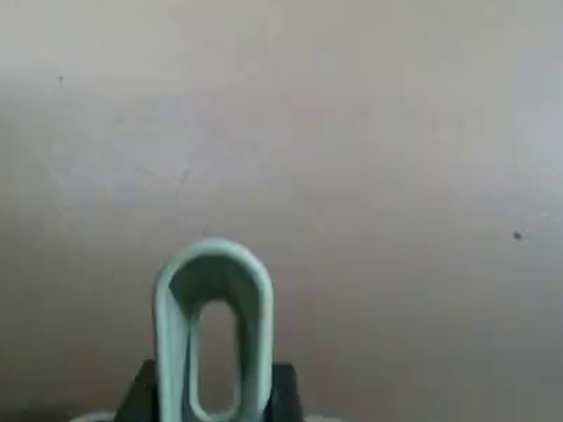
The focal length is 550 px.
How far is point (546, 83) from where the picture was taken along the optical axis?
279mm

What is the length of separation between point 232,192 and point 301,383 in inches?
3.54

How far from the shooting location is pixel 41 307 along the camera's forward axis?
231mm

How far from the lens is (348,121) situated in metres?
0.267

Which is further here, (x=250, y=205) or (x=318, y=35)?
(x=318, y=35)

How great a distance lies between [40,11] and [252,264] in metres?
0.215

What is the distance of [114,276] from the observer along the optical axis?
237 millimetres

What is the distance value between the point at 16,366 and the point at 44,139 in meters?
0.105

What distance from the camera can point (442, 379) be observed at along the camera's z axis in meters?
0.235

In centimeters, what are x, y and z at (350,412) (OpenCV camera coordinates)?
(2.8, 8.4, 22.8)

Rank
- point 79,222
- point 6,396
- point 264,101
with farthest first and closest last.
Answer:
1. point 264,101
2. point 79,222
3. point 6,396

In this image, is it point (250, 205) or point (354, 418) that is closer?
point (354, 418)

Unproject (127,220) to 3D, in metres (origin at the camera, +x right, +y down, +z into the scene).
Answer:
(-0.071, 0.004, 0.245)

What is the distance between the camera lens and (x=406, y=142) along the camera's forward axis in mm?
266

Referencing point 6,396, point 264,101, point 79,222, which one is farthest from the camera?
point 264,101

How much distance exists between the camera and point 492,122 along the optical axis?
272mm

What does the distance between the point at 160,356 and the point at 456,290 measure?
15.7 centimetres

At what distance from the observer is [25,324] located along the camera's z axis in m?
0.228

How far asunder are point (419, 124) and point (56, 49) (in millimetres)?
184

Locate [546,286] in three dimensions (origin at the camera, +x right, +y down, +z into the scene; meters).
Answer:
(0.118, 0.034, 0.250)

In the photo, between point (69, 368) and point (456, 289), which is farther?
point (456, 289)

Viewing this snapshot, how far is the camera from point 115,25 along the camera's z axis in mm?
274

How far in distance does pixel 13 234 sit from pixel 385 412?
0.181 meters
